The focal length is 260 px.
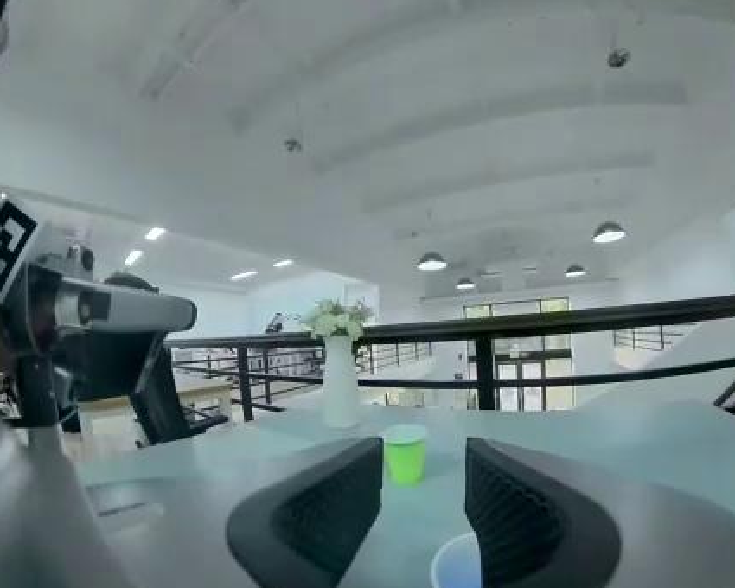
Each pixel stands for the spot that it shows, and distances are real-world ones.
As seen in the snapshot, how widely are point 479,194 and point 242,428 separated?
5220 millimetres

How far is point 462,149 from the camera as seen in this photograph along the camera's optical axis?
3632 millimetres

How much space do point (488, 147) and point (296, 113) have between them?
109.82 inches

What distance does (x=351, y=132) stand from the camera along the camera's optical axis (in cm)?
344.1

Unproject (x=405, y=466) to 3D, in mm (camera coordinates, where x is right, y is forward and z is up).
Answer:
(47, 341, -257)

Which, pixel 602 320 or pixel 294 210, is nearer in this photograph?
pixel 602 320

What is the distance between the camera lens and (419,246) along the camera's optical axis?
6.834m

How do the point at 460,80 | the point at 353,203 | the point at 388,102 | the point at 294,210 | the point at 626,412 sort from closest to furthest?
the point at 626,412 → the point at 460,80 → the point at 388,102 → the point at 294,210 → the point at 353,203

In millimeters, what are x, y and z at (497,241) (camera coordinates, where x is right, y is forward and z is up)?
(3197, 5933, 1380)

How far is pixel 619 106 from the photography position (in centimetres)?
200.5

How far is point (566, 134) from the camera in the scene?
9.220 feet

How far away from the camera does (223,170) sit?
3.352 meters

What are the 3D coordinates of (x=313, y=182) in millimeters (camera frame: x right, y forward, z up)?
(-985, 4521, 1949)

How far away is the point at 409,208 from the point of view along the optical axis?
5.327 meters

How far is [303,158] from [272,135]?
0.668m

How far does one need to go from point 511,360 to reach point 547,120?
21.827ft

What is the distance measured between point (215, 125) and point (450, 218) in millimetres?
4688

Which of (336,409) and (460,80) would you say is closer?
(336,409)

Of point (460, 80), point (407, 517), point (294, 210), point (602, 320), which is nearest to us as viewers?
point (407, 517)

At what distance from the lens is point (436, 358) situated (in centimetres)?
763.7

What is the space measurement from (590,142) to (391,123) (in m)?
3.085

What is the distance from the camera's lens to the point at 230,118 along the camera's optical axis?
2.906 meters

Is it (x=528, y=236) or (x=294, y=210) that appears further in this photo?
(x=528, y=236)
